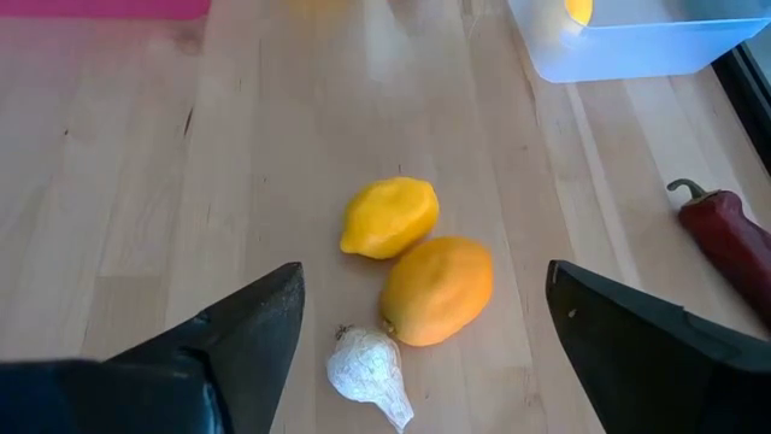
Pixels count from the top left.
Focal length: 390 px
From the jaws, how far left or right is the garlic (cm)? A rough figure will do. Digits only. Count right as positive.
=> -2
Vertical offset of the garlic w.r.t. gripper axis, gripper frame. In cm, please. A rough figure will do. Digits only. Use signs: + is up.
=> -9
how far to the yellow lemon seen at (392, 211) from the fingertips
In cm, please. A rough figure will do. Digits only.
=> 13
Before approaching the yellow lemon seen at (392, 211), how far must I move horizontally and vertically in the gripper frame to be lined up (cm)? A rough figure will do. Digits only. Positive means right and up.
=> (-1, -3)
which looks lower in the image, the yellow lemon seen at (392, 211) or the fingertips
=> the fingertips
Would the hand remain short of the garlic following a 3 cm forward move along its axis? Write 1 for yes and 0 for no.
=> 1
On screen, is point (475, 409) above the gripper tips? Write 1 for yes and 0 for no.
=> 0
